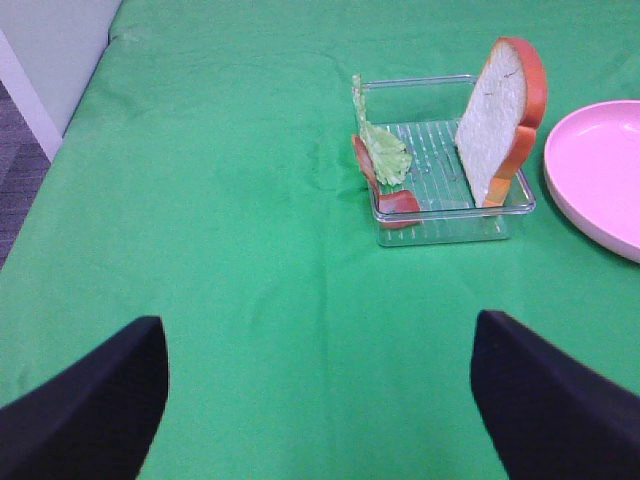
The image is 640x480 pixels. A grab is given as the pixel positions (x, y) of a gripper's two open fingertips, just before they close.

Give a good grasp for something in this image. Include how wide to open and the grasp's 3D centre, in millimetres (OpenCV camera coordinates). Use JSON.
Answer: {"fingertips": [[341, 155], [378, 163]], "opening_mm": 36, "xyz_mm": [39, -55, 461]}

